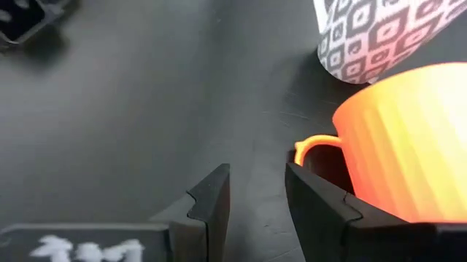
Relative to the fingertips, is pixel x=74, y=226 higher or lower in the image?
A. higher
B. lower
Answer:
B
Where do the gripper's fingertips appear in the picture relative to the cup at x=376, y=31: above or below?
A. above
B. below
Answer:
B
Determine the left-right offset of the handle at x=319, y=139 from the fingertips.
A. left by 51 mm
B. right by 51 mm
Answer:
B
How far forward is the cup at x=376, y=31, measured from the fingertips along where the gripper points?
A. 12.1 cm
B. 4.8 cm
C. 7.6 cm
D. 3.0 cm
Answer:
C
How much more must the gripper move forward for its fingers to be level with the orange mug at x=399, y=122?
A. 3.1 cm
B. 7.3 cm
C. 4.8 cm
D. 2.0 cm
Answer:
D
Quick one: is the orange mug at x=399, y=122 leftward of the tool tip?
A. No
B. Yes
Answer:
A
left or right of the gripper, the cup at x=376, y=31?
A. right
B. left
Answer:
A
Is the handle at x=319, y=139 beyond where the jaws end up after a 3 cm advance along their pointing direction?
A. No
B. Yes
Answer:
B
